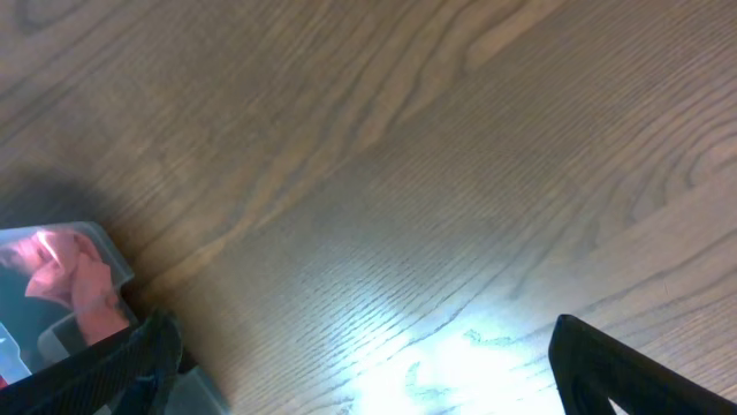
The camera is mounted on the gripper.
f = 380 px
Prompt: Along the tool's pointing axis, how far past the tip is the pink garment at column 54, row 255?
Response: 17.0 centimeters

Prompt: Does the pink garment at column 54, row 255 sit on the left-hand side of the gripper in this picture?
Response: yes

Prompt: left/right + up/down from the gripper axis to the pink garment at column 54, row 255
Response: 24.0 centimeters left, 8.2 centimeters down

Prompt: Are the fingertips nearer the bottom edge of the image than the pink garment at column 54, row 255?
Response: yes

